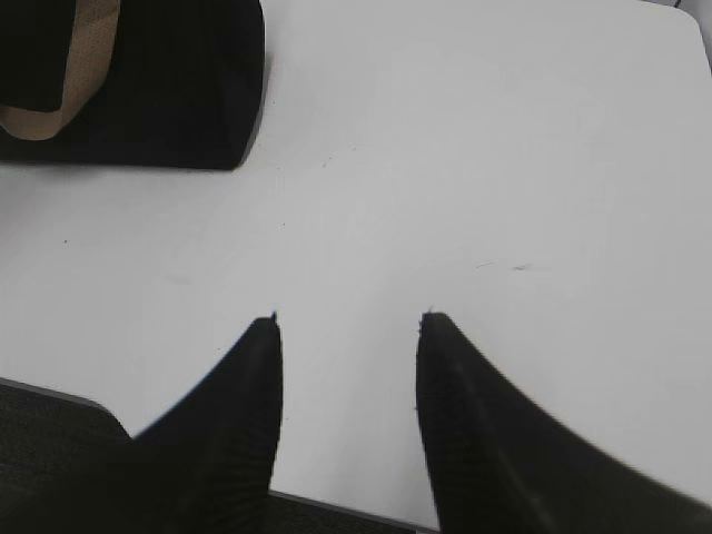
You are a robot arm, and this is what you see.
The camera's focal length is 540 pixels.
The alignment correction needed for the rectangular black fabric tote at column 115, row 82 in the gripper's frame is 15.4 cm left and 2.1 cm up.
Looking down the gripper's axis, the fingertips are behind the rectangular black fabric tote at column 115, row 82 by 28.5 cm.
